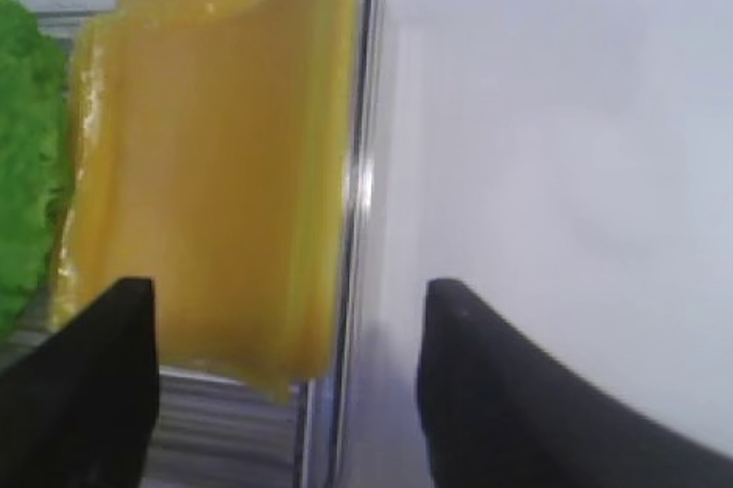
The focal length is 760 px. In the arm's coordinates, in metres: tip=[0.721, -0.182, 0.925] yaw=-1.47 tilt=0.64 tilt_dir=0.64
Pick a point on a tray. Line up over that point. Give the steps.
Tray: at (244, 463)
Spot straight below the gripper: (316, 332)
Offset right in the image ≈ -0.039 m
Offset up in the image ≈ -0.035 m
Image right, in the arm's axes = (cos(yaw), sin(yaw)) = (cos(-1.47), sin(-1.47)) = (0.101, -0.995)
Image up, in the arm's axes = (-sin(yaw), cos(yaw)) = (0.995, 0.101)
Move = offset right × image right + offset up × image up = -0.039 × (0.101, -0.995) + (-0.035) × (0.995, 0.101) = (-0.039, 0.035) m
Goal = tip + move = (0.721, -0.182) + (-0.039, 0.035) = (0.682, -0.147) m
Distance to move = √((-0.039)² + 0.035²) = 0.052 m
Lined up to begin with (within 0.02 m)? 0.052 ≥ 0.02, so no
